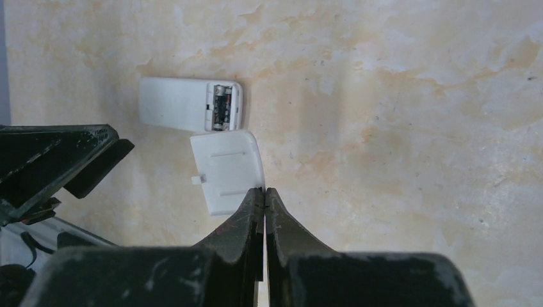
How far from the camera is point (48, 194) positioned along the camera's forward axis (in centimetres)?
19.9

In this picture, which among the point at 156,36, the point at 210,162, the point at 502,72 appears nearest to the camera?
the point at 210,162

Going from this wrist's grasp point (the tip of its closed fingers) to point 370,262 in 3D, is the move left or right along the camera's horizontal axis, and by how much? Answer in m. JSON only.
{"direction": "right", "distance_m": 0.016}

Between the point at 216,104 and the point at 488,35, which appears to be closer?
the point at 488,35

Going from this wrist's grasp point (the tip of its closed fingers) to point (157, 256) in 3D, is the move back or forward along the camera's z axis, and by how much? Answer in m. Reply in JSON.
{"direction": "back", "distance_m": 0.116}

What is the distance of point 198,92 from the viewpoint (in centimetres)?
28.0

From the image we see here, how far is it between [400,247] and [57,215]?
0.510 metres

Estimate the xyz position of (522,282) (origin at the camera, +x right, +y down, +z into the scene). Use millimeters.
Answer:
(183, 93, 200)

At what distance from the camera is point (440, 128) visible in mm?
210

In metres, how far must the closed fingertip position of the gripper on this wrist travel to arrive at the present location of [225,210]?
0.024

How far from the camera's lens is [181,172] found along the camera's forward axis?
0.324 m

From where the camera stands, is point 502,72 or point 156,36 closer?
point 502,72

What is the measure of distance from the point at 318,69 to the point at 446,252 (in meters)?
0.183

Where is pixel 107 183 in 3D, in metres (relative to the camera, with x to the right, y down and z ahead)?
(-0.229, 0.039, 0.384)

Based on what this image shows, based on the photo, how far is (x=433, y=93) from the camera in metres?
0.209

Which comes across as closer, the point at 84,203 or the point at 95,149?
the point at 95,149

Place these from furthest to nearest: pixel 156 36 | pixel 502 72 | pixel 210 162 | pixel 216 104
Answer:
pixel 156 36 > pixel 216 104 > pixel 502 72 > pixel 210 162

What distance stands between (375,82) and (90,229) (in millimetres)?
441

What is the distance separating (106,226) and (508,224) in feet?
1.505

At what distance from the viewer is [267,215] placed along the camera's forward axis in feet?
0.342

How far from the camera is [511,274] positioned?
0.202m

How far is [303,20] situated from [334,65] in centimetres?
5.0

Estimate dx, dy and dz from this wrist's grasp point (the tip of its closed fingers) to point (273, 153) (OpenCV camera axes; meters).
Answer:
(0.005, -0.023, 0.122)

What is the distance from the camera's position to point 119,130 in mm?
361

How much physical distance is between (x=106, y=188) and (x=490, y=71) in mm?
445

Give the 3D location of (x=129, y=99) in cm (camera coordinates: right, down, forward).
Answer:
(-17.8, -7.0, 34.6)

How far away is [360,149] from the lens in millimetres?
237
